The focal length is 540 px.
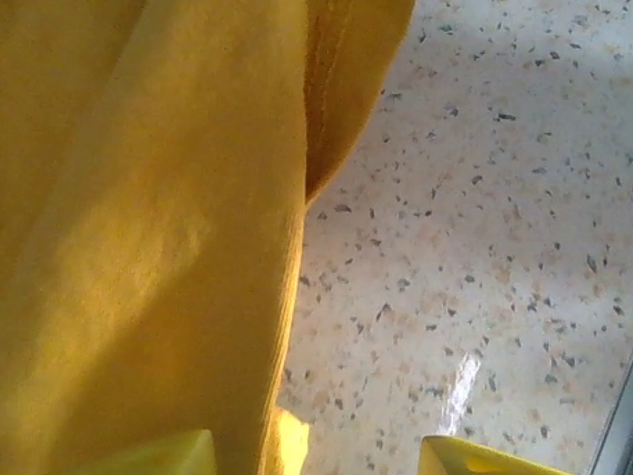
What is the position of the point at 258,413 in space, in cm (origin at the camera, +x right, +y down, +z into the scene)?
(-1.2, 3.7, 11.1)

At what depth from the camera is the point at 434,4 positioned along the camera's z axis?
0.16m

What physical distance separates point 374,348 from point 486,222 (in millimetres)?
46

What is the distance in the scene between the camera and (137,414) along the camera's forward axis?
10.8cm

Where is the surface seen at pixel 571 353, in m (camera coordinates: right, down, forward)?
(0.067, 0.031, 0.140)

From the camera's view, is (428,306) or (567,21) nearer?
(428,306)

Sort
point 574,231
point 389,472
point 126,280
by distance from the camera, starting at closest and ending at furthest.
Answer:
1. point 126,280
2. point 389,472
3. point 574,231

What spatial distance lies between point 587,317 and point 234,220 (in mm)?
98

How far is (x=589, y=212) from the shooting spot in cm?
15.1

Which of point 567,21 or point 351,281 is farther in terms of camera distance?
point 567,21

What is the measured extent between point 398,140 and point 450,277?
40 millimetres

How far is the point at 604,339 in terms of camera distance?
14.2cm

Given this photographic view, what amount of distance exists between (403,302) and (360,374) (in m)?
0.02

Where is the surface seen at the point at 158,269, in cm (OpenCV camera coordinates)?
(-3.2, 0.7, 10.8)

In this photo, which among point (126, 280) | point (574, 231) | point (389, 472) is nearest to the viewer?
point (126, 280)

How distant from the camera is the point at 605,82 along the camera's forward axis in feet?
0.54

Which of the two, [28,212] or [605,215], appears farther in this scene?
[605,215]

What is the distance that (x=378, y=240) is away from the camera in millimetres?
142

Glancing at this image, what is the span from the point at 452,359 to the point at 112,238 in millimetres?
86

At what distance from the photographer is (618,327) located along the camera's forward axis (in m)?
0.14

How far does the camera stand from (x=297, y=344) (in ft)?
0.43

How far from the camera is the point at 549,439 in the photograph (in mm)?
134
